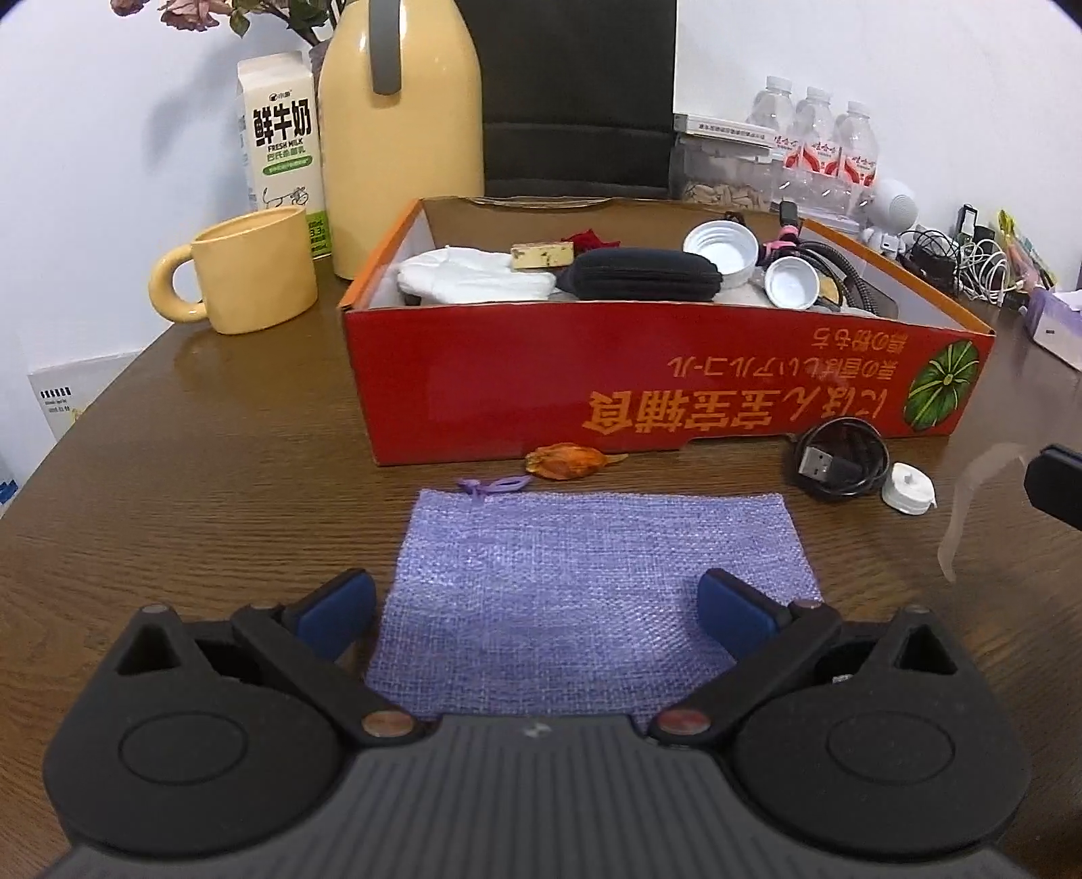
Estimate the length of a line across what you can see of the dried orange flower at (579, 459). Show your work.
True span ≈ 4.4 cm
Opposite edges: (525, 465), (628, 455)
Span in pixels = √((628 - 525)² + (465 - 455)²) = 103 px
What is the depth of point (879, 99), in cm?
45.8
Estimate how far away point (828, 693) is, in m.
0.059
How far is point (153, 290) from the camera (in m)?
0.297
